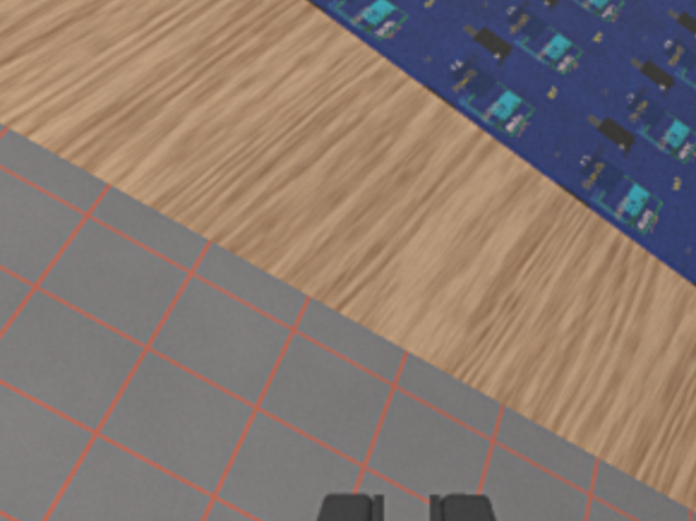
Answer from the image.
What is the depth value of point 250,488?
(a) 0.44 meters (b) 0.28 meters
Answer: (a)
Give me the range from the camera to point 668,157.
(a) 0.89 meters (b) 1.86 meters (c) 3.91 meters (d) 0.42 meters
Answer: (b)
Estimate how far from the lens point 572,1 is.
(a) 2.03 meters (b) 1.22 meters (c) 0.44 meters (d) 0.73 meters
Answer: (a)
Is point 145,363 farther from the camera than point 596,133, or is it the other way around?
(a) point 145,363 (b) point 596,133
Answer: (b)
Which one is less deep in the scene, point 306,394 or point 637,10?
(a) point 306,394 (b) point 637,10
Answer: (a)
